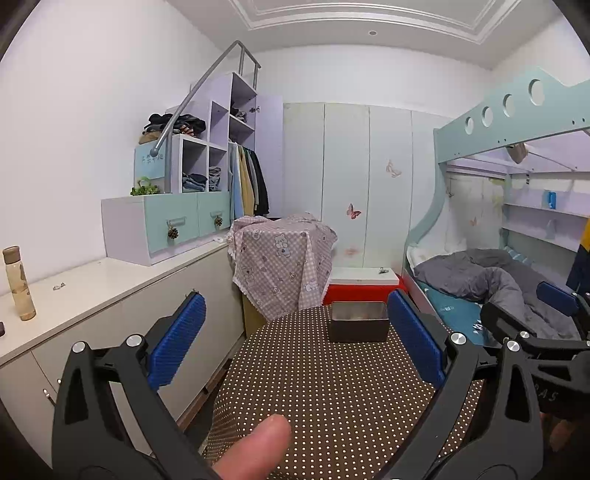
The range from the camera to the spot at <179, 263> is 0.87 meters.
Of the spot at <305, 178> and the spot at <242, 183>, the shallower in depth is the spot at <242, 183>.
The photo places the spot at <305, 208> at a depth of 1.99 meters.
